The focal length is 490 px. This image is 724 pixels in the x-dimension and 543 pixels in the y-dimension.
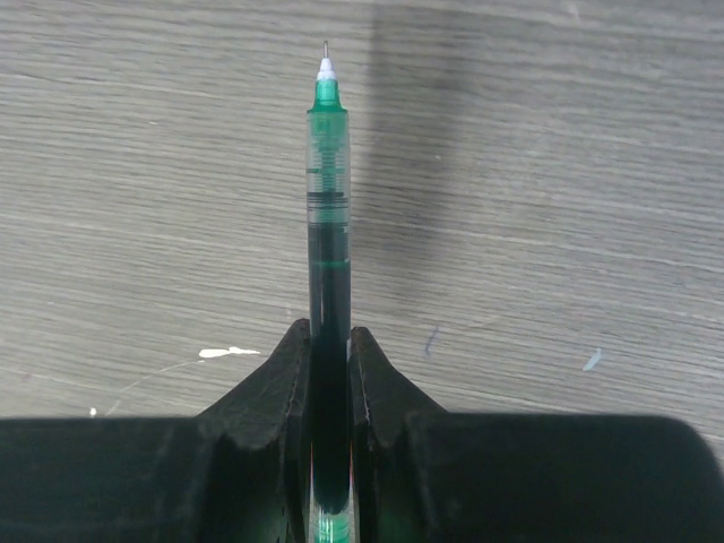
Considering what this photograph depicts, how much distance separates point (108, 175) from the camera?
0.169 meters

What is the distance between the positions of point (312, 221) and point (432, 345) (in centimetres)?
9.7

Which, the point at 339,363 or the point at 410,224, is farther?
the point at 410,224

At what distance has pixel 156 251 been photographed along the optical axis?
0.182 meters

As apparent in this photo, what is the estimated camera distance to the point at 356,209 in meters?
0.164

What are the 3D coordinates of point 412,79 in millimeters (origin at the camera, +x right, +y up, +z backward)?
(14, 55, -142)

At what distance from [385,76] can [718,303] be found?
0.433 feet

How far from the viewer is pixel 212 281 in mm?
185

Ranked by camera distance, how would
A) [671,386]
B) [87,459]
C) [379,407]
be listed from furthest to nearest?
1. [671,386]
2. [379,407]
3. [87,459]

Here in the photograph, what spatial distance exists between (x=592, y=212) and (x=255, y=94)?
0.363 ft

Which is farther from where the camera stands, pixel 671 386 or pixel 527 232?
pixel 671 386

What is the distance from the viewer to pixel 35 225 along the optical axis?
183 millimetres

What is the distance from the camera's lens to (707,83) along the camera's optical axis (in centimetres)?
13.4

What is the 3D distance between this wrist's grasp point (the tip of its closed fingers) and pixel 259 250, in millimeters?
48

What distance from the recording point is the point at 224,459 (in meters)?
0.042

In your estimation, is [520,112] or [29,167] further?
[29,167]

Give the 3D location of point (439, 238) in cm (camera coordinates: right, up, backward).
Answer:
(2.6, 1.1, -16.6)

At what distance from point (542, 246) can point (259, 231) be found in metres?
0.096

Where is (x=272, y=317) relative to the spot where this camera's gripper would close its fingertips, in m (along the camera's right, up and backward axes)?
(-0.026, 0.002, -0.042)

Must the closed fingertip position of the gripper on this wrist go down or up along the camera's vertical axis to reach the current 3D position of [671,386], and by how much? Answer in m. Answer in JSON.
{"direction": "down", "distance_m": 0.023}

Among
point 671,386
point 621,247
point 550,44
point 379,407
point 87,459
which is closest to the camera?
point 87,459

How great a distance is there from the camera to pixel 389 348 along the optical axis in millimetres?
191

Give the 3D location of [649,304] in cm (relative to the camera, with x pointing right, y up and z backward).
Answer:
(9.7, -1.1, -16.8)

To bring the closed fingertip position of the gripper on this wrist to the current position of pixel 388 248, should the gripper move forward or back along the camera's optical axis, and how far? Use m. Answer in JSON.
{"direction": "forward", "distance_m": 0.021}

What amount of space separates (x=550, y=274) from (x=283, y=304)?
0.316ft

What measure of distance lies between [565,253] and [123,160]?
5.99 inches

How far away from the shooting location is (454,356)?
18.9 cm
